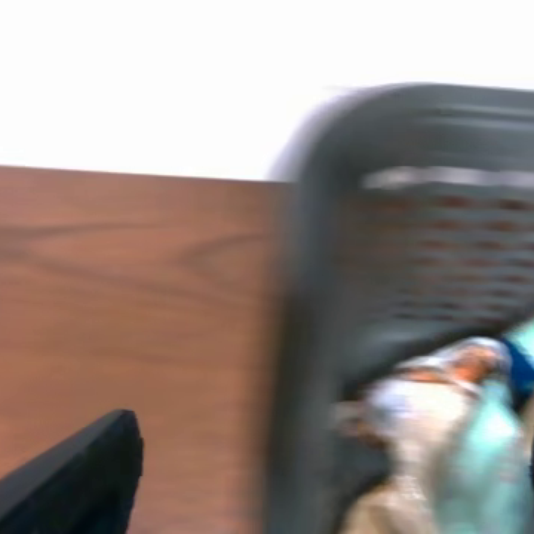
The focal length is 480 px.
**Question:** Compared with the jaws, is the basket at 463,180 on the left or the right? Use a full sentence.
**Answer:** With the gripper as reference, the basket at 463,180 sits to the right.

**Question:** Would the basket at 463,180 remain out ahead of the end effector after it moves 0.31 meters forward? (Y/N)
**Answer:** N.

